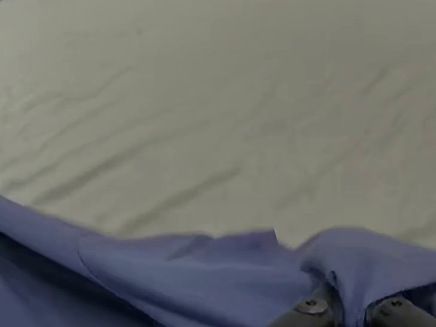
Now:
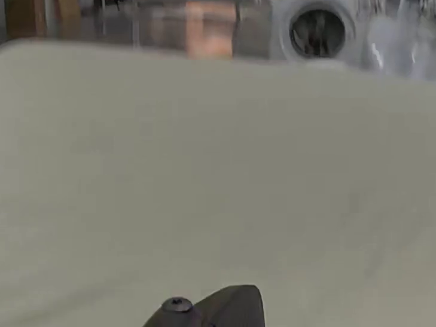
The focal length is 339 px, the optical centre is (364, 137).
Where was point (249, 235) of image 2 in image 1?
[275, 97]
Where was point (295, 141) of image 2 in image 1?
[335, 10]
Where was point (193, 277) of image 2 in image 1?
[215, 138]
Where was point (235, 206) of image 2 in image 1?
[266, 71]
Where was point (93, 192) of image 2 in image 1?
[132, 72]
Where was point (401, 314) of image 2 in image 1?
[419, 183]
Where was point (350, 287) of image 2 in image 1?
[370, 151]
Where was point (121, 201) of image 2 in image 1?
[156, 76]
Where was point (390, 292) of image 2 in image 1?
[411, 159]
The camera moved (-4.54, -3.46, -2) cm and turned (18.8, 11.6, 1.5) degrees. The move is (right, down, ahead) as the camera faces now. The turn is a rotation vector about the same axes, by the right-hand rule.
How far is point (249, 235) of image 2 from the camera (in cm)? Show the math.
In image 1: (275, 97)
Lens distortion: too large to triangulate
Depth by eye ≈ 37.8 cm
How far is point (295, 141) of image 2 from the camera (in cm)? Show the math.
In image 1: (335, 10)
Lens distortion: too large to triangulate
Depth by eye ≈ 58.6 cm
